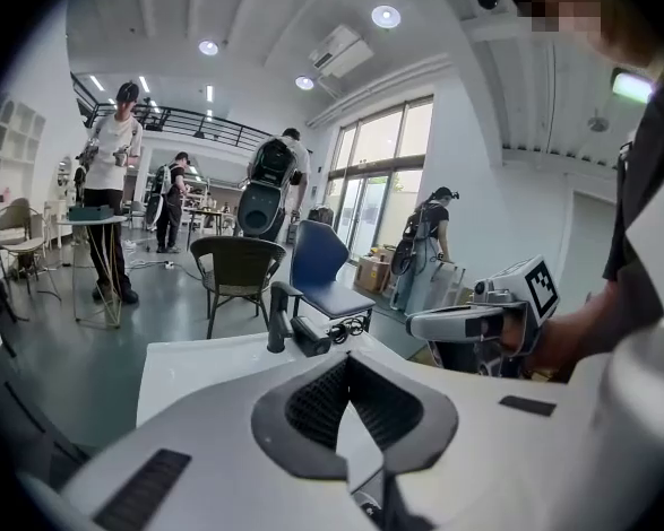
The vector from the spot at pixel (385, 183) to the dryer @ (310, 339) has a length of 13 feet.
The vector from the spot at pixel (430, 360) to the spot at pixel (201, 366) has a length of 5 feet.
The vector from the spot at pixel (353, 249) to the spot at pixel (407, 211) has a length of 6 feet.
The vector from the spot at pixel (344, 128) to the spot at pixel (350, 159) has a length of 5 feet.
The spot at pixel (201, 366) sits 1 foot from the camera.
Relative to the camera, the spot at pixel (344, 128) sits at a depth of 16 feet.
